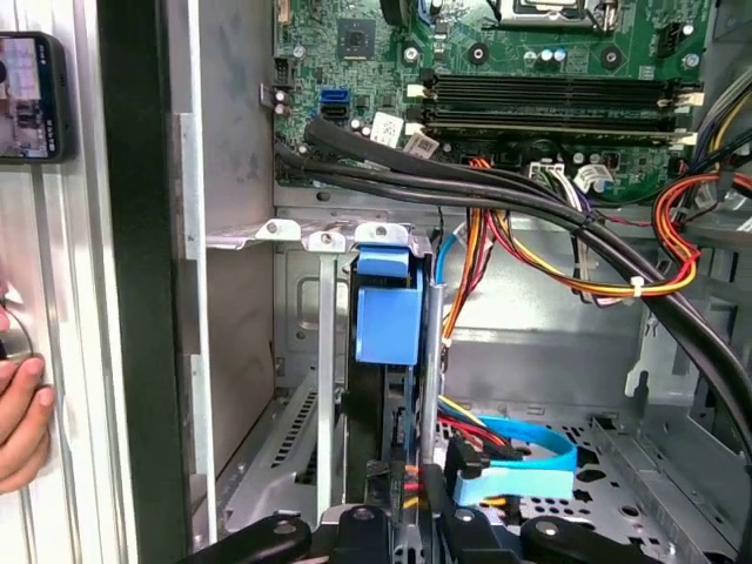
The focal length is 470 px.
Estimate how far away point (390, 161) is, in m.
0.213
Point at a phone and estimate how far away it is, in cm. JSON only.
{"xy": [35, 111], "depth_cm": 29.7}
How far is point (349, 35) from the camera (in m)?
0.268
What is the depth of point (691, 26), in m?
0.246
